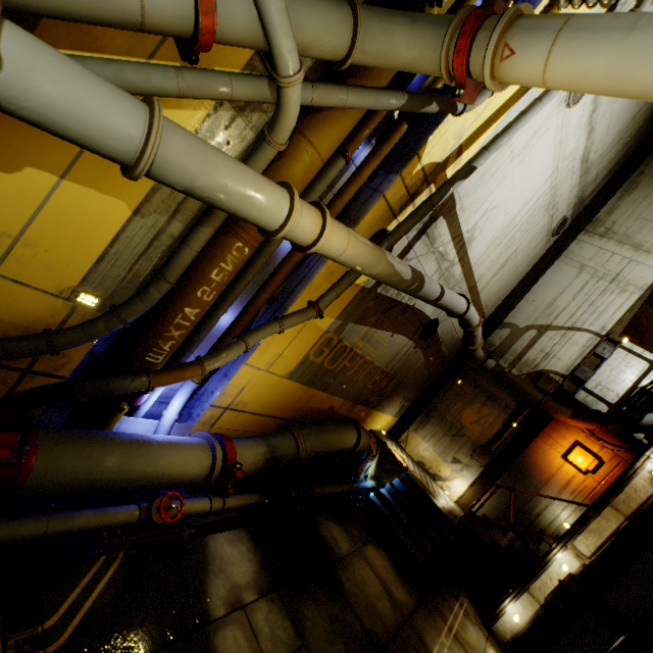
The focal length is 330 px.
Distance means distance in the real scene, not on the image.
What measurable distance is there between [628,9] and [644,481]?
10900 mm

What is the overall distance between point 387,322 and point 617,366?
8.61m

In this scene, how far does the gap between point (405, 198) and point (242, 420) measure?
18.8 feet

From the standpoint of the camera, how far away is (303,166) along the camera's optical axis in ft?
14.3

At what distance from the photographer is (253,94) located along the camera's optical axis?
135 inches

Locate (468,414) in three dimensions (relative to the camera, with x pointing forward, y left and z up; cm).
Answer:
(1266, -552, -342)

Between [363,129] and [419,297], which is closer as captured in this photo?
[363,129]

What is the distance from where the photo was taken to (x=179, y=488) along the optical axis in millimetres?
5328

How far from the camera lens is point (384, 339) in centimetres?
902

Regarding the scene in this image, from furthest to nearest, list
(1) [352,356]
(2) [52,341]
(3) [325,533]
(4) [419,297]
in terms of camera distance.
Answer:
(1) [352,356], (3) [325,533], (4) [419,297], (2) [52,341]

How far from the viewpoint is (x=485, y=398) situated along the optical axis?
1257cm

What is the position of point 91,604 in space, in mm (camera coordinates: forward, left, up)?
(3320, 2392, -2827)

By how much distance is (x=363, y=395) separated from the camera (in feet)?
33.7

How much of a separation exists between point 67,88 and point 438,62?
3.41 m

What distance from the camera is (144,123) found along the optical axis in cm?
239

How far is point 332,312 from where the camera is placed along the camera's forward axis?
6945 millimetres

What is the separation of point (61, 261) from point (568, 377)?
45.7 ft

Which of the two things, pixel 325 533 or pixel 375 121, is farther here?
pixel 325 533

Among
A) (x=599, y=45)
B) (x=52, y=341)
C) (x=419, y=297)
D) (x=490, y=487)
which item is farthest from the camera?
(x=490, y=487)

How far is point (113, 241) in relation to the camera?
3.75 m

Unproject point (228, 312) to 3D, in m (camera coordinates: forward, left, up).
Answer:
(5.86, 1.77, 0.25)

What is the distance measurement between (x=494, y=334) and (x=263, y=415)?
10135 millimetres

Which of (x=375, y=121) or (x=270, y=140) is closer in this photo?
(x=270, y=140)
